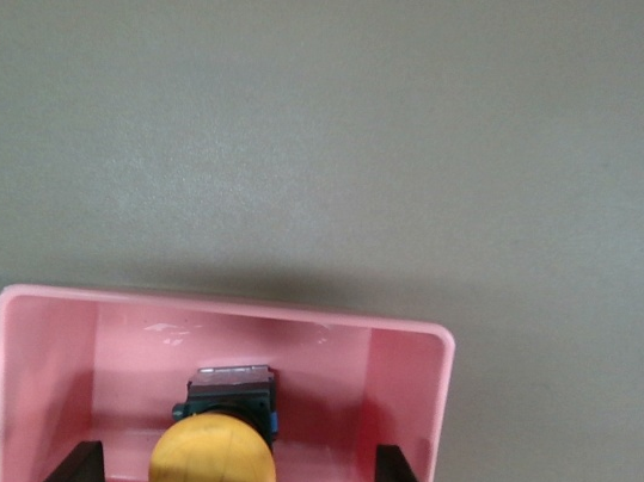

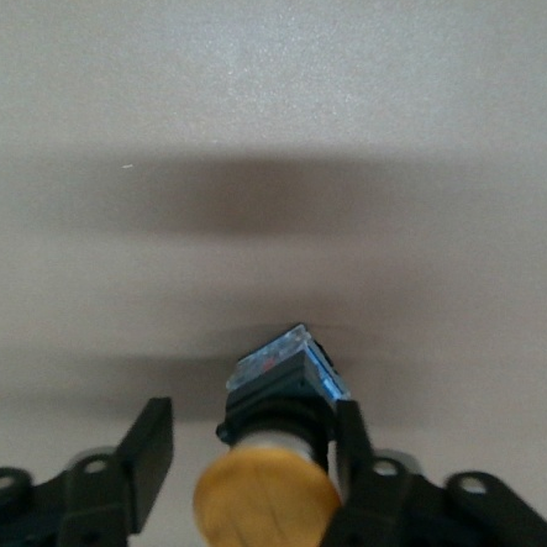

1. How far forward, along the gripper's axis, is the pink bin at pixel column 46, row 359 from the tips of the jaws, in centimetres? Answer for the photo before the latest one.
0.6
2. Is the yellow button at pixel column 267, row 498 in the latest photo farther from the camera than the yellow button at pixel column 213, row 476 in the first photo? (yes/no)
No
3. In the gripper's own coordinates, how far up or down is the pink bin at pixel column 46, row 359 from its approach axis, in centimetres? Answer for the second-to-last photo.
up 3.3
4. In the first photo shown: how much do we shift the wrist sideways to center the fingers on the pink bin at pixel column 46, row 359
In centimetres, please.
left 7.1
